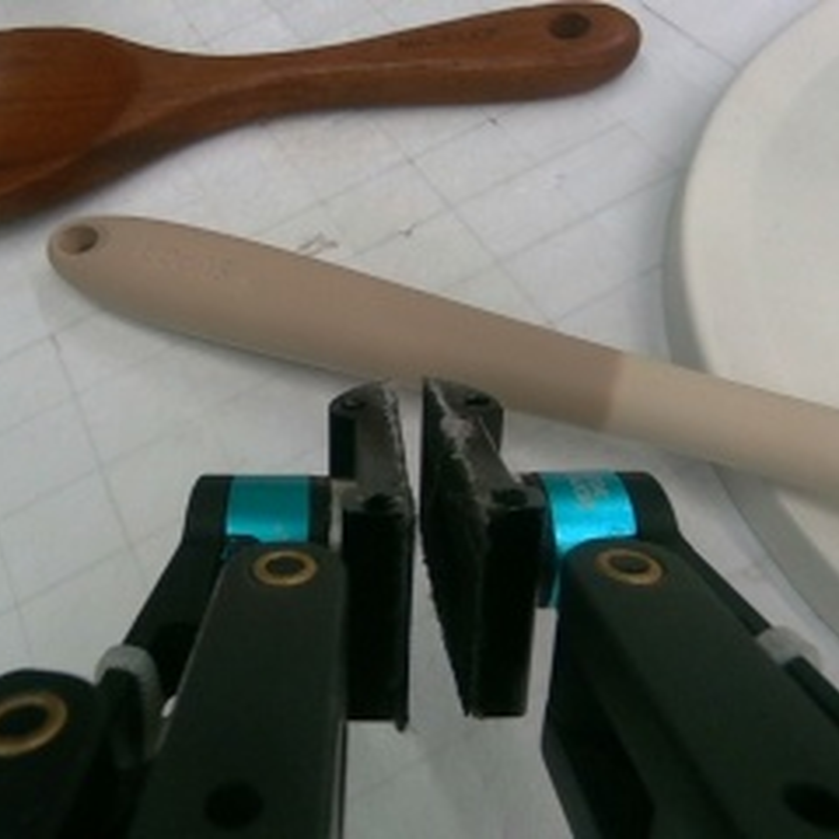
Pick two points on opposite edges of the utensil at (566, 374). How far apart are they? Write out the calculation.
Physical size ~ 1.2 cm
Edges: (555, 418), (576, 340)
Size in the image = sqrt((576 - 555)**2 + (418 - 340)**2) = 81 px
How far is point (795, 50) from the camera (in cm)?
16.8
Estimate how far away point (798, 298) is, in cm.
13.8
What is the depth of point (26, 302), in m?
0.183
